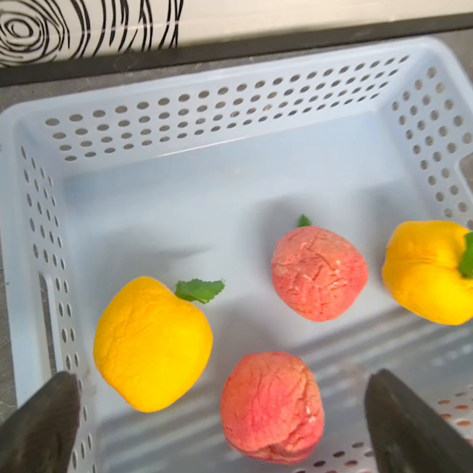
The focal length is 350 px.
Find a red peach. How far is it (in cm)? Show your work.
Position in the image: (270, 400)
Edge pixels: (220, 408), (322, 408)
Apparent size = 322 - 220 = 102 px
Real size ≈ 6.1 cm
Distance from the camera = focal length × real size / apparent size = 350 × 6.1 / 102 = 20.9 cm
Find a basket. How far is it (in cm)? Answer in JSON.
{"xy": [160, 177], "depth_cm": 29.1}
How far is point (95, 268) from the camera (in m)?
0.260
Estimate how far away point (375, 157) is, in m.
0.331
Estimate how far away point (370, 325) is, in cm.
27.8
